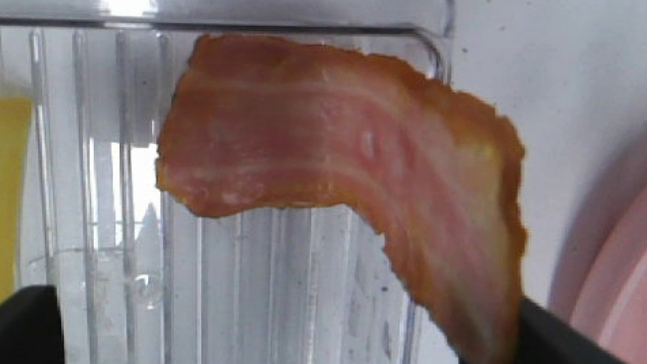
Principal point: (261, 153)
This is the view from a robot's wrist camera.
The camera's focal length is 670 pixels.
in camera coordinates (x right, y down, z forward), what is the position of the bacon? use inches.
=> 0.2, -0.3, 6.9
